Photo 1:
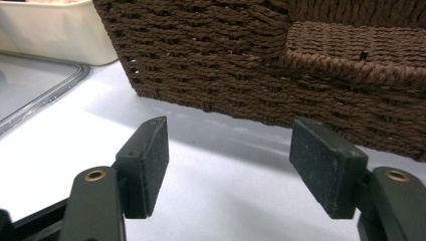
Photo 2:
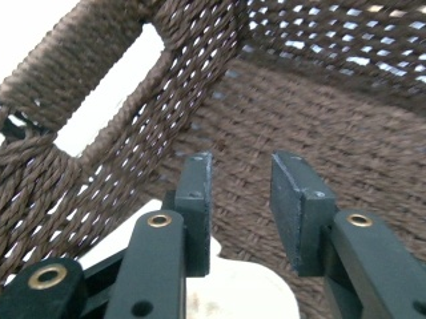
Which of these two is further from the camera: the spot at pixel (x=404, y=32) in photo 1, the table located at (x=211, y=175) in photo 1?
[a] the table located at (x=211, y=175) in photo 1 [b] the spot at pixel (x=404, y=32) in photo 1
b
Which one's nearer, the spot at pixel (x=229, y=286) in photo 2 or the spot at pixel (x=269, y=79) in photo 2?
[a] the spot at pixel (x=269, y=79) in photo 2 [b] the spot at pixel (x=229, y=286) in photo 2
b
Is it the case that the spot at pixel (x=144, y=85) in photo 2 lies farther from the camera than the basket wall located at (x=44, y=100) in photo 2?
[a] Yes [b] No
a
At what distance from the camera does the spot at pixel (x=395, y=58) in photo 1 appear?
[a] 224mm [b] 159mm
a
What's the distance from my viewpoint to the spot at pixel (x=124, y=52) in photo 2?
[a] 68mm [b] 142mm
b
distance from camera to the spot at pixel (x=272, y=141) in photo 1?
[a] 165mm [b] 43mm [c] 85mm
a
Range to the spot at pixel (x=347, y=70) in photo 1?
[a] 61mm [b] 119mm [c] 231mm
b
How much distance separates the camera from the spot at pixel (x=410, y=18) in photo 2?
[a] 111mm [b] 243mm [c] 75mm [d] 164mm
d
